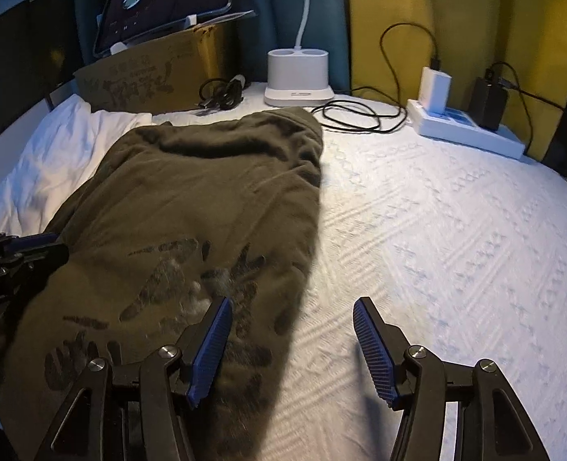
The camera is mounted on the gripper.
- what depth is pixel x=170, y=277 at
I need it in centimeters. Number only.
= 13.5
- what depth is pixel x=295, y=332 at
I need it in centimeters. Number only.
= 12.9
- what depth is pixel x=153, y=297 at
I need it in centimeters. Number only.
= 12.4
